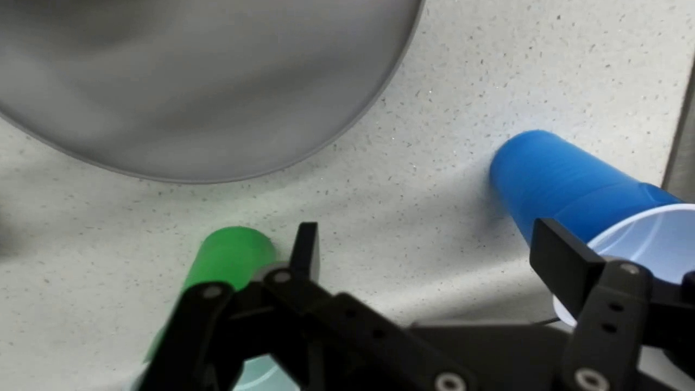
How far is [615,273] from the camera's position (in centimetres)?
10.9

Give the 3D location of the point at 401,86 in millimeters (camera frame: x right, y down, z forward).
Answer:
(33, -69, 261)

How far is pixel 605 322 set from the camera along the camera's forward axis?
3.29 inches

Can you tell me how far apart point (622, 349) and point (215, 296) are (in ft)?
0.302

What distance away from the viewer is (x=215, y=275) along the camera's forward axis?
25.1 cm

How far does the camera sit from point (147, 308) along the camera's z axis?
0.335 meters

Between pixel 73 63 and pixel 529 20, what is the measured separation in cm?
27.1

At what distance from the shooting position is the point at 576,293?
13.0 centimetres

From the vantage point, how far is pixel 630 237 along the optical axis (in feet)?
0.841

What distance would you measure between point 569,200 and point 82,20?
0.925ft

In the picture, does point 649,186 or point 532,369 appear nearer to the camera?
point 532,369

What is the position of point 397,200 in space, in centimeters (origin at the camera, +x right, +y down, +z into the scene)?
(3.6, 0.7, 31.1)

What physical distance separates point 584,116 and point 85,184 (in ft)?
1.167

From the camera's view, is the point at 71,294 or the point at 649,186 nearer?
the point at 649,186

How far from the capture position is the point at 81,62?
0.223 m

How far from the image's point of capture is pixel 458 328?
0.303 feet

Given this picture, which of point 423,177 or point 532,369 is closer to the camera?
point 532,369
